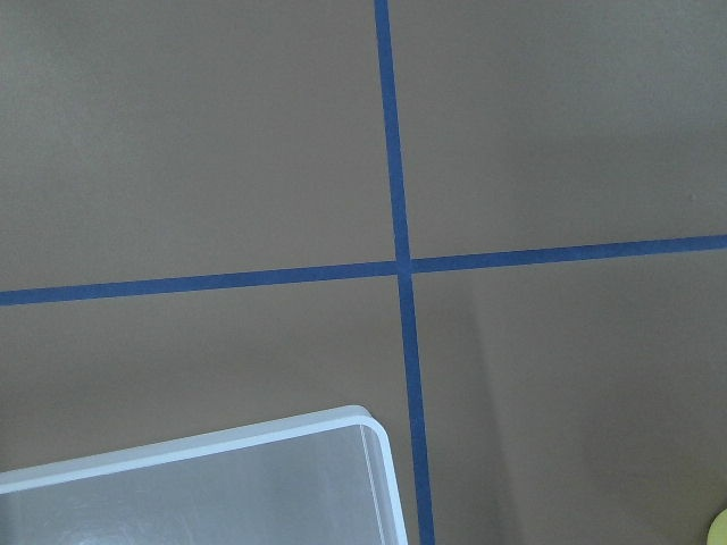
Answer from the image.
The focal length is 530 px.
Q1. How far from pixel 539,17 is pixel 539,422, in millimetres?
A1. 287 millimetres

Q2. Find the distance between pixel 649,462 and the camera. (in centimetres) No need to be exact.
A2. 35 centimetres

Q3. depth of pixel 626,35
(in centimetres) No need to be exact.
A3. 38 centimetres

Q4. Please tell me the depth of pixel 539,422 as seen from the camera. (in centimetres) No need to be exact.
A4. 36 centimetres

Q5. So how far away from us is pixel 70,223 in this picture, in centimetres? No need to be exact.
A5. 37 centimetres

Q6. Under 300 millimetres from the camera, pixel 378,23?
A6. no

